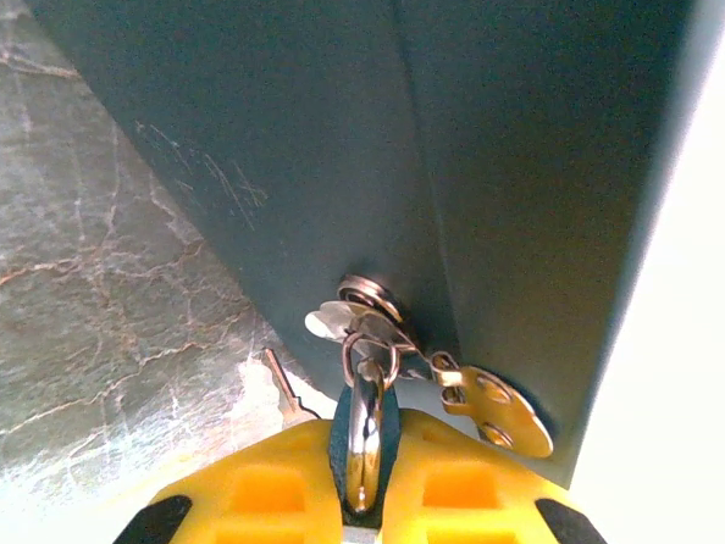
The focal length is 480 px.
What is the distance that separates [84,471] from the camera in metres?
0.091

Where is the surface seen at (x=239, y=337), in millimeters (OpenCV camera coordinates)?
(-29, 15, 113)

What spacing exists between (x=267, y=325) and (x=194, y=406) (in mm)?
25

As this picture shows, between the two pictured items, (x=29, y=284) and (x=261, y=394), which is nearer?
(x=29, y=284)

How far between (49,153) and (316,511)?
0.062 metres

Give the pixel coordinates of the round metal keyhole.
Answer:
(369,297)

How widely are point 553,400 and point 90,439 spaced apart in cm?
8.2

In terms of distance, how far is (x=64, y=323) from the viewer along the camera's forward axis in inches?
3.05

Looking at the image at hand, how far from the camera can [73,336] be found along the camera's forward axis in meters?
0.080

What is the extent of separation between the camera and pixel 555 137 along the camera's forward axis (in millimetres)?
37

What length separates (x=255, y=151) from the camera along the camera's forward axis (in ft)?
0.197

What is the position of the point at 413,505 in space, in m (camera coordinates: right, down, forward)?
(0.007, 0.030, 0.062)

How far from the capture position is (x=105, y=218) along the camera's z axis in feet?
0.252

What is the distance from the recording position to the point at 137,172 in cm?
7.9

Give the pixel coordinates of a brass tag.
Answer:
[496, 415]

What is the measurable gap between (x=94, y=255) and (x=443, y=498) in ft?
0.220

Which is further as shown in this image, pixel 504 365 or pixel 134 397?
pixel 134 397

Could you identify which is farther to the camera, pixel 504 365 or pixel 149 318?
pixel 149 318

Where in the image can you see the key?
[331,321]

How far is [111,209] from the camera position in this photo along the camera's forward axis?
0.077m
